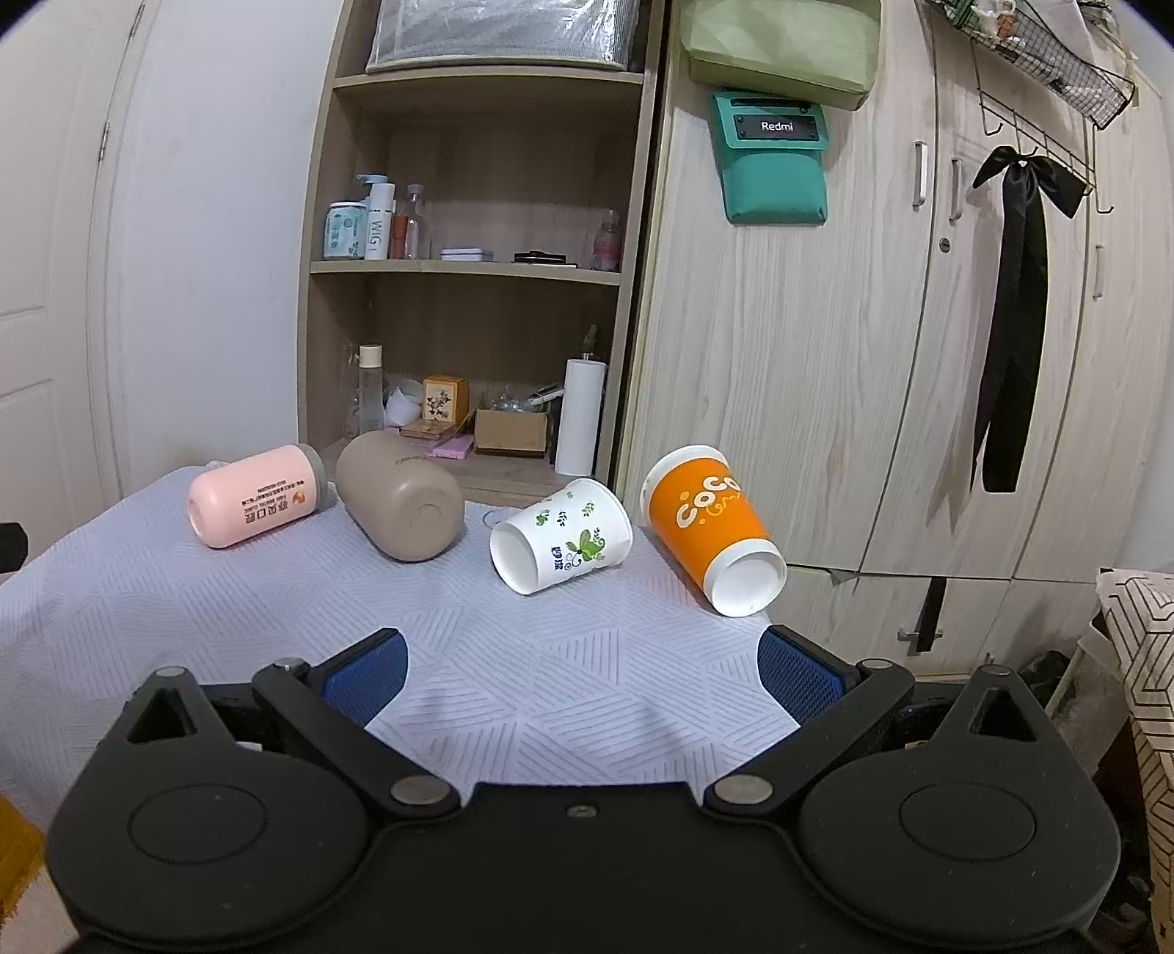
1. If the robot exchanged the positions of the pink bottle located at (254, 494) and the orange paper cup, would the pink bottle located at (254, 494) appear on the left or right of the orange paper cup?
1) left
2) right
2
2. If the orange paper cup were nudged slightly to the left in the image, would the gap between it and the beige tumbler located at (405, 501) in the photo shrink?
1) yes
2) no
1
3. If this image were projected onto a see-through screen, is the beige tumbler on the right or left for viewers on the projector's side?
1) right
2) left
2
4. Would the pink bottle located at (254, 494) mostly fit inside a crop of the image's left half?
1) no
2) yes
2
